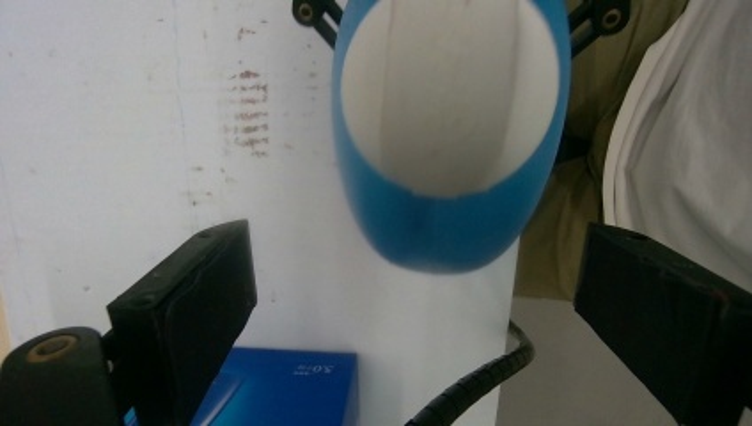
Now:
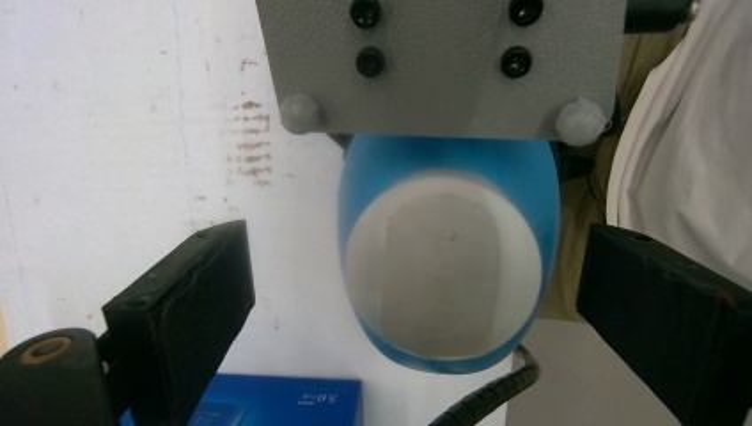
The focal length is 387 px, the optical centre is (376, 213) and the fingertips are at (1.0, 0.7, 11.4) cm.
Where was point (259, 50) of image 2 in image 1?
[257, 18]
